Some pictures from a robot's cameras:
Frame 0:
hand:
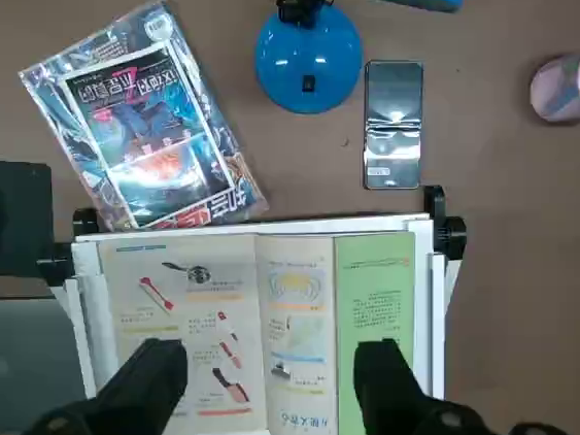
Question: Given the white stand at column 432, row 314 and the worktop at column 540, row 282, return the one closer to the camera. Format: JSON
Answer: {"value": "white stand"}

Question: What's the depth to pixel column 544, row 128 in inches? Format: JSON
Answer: {"value_in": 21.0}

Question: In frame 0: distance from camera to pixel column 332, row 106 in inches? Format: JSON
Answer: {"value_in": 20.7}

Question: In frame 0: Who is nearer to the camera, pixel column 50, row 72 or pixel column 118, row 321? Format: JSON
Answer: {"value": "pixel column 118, row 321"}

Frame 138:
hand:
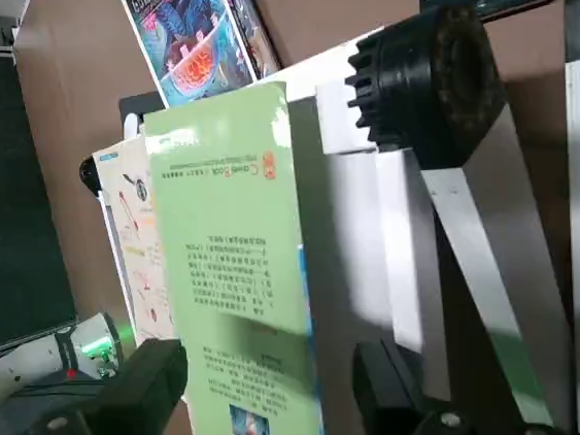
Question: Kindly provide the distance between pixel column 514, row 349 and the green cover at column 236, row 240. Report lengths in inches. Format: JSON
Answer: {"value_in": 4.8}

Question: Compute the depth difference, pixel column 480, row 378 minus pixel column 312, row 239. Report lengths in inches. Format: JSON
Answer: {"value_in": 2.2}

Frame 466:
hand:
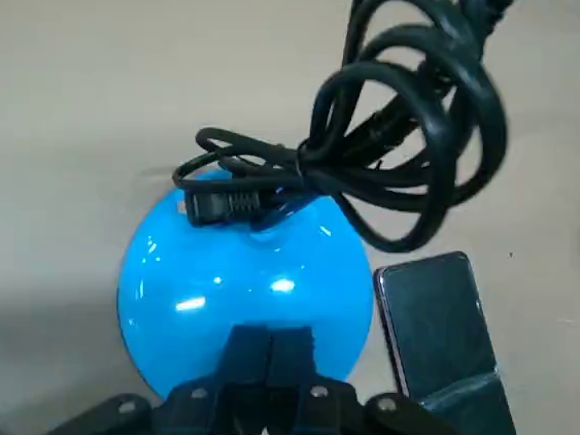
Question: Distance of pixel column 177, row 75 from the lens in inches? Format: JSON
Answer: {"value_in": 9.2}

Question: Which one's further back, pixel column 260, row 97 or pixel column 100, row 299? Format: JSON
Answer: {"value": "pixel column 260, row 97"}

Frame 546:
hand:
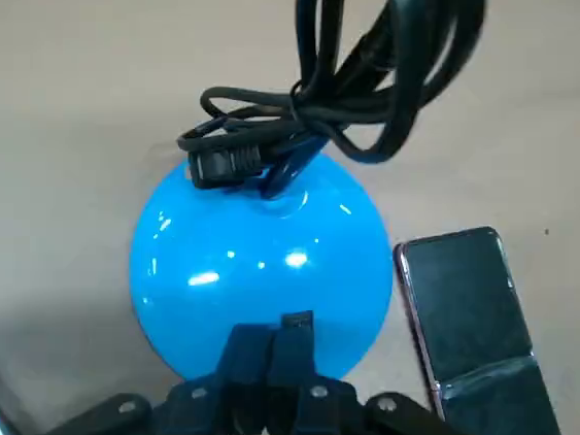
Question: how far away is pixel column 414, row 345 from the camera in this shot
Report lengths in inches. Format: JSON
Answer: {"value_in": 9.0}

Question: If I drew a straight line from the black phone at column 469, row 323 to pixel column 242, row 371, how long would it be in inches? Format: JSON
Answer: {"value_in": 6.7}

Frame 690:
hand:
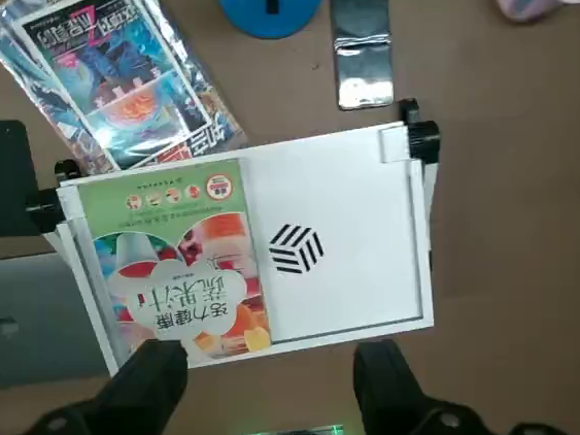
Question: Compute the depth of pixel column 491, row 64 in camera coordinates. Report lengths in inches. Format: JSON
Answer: {"value_in": 21.4}

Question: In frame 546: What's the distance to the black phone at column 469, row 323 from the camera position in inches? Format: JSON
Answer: {"value_in": 9.1}

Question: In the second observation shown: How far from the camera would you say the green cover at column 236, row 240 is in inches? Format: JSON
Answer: {"value_in": 6.9}

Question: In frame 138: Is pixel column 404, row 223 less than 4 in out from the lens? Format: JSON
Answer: {"value": false}

